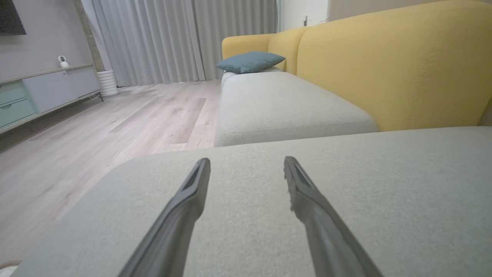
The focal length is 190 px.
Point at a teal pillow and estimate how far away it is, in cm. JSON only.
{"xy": [250, 62], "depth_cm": 157.3}
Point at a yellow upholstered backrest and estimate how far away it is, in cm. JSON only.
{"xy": [400, 59], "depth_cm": 55.9}
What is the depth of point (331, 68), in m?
0.967
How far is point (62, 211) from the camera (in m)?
0.778
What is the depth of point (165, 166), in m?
0.387
